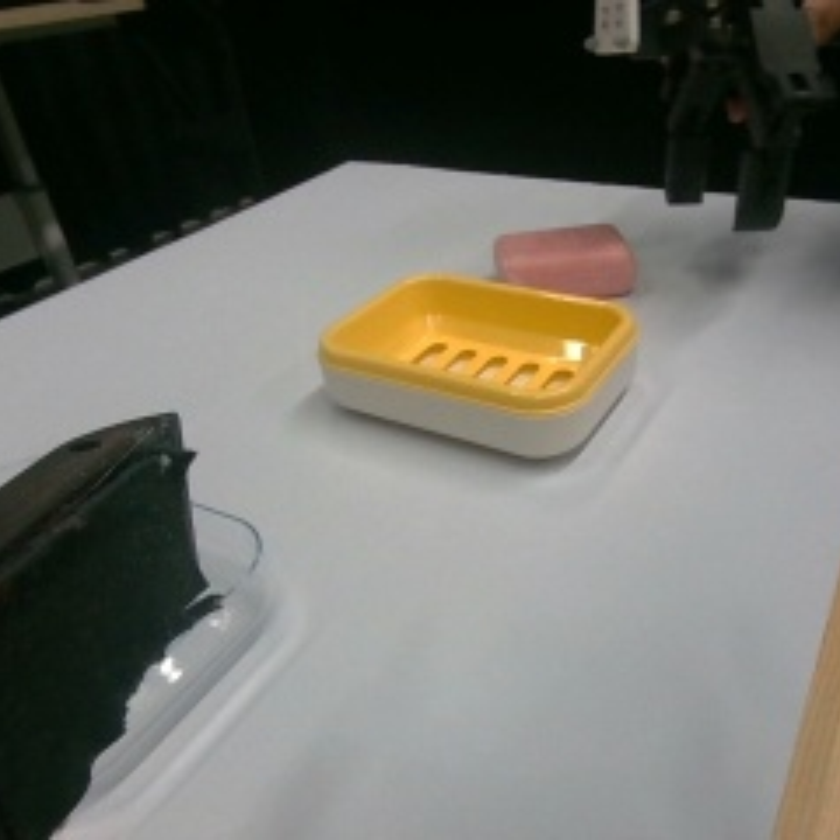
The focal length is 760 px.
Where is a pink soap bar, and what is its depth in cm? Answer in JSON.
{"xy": [572, 260], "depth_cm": 43.1}
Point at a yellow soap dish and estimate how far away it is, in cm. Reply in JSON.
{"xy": [481, 358], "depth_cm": 37.5}
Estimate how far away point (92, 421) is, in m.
0.371
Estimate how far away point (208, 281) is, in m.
0.511
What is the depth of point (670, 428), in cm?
33.2
